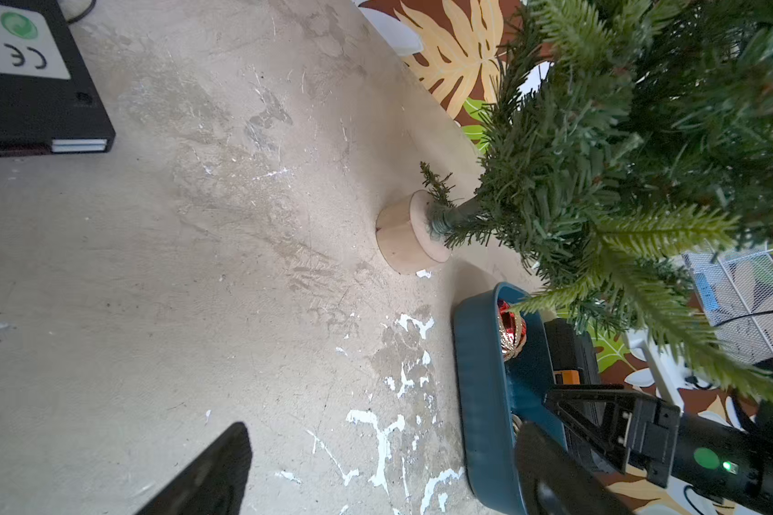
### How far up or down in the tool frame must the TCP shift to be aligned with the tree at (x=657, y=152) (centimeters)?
up: 6.8 cm

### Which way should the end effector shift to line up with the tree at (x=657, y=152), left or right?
right

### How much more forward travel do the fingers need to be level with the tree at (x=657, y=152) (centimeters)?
9.7 cm

